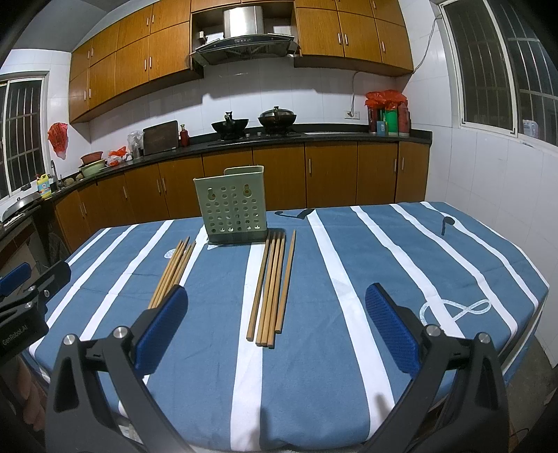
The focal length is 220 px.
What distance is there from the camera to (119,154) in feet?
5.965

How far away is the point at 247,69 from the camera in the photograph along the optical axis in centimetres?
166.9

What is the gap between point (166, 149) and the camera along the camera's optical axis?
1.887 meters

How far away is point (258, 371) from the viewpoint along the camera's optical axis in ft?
0.629

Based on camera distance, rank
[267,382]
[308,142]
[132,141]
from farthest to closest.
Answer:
[132,141] → [308,142] → [267,382]

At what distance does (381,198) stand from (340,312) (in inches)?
66.89

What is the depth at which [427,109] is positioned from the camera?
1.377 m

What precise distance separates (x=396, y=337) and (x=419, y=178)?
6.714 feet

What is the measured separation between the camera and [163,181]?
153.9 centimetres

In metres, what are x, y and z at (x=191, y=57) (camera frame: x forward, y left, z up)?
(1.279, 0.729, 1.444)

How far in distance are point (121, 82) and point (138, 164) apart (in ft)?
3.078

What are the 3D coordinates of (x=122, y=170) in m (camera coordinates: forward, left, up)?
(1.467, 1.359, 0.493)

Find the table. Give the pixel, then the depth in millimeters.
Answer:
[384,261], 346 millimeters

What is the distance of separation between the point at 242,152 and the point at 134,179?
38.61 inches

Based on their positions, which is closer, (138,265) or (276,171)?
(138,265)

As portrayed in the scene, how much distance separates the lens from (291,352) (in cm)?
21.3

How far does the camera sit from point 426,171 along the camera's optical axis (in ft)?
5.230

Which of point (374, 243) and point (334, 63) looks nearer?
point (374, 243)

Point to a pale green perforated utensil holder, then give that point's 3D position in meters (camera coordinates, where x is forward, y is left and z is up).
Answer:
(232, 209), at (0.413, 0.088, 0.035)
